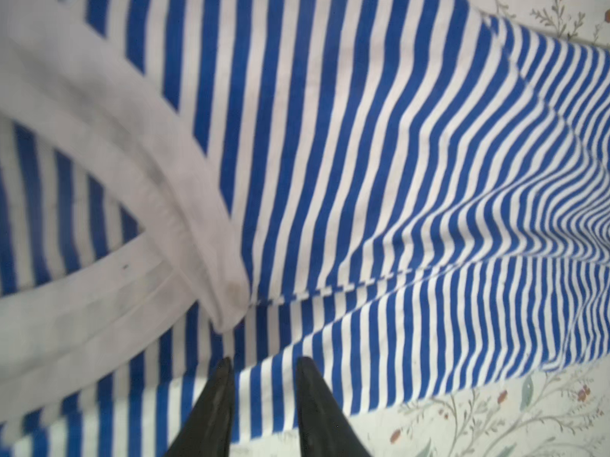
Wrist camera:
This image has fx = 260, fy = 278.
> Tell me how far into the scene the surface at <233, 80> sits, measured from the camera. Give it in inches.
~3in
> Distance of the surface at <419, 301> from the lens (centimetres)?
~14cm
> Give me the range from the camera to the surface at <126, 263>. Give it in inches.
~3in
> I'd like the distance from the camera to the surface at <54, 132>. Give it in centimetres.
~7cm
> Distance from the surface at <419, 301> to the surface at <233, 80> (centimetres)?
~13cm
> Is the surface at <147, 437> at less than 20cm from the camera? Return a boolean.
true
